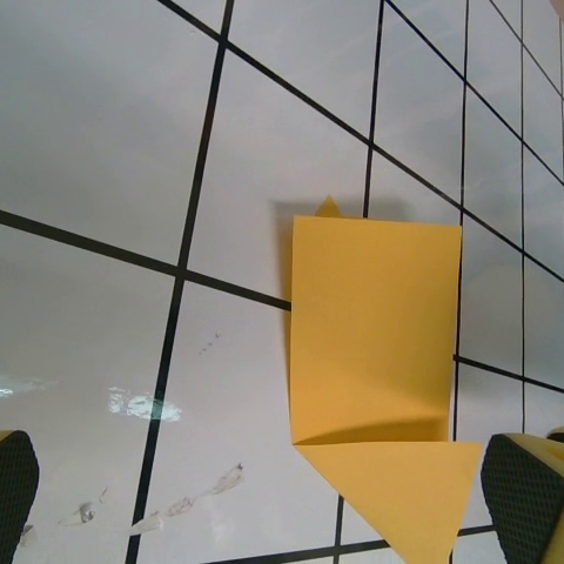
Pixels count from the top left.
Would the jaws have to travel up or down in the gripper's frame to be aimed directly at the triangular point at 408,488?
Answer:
It's down in the gripper's frame.
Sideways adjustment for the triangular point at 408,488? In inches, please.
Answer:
2.9 in to the right, roughly.
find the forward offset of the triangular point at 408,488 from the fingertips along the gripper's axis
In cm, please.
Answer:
About 9.0 cm.
